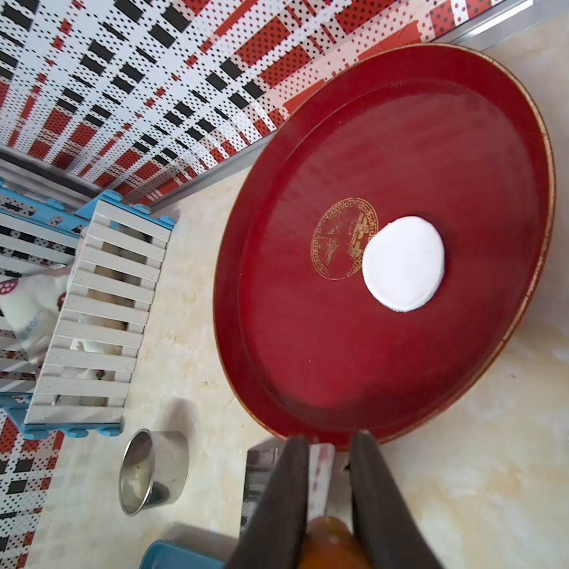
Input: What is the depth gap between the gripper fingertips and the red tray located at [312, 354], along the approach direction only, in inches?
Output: Roughly 5.7 in ahead of the tips.
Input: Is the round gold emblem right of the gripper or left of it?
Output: Right for the round gold emblem.
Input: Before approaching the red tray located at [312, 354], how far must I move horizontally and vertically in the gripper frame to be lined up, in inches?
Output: Move the gripper 0.5 in left and 3.1 in down.
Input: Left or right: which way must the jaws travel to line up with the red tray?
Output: I'm going with left.
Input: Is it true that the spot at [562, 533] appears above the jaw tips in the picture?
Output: No.
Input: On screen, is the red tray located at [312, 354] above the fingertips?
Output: Yes.
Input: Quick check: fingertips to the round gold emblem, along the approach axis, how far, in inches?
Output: It's 7.9 in.
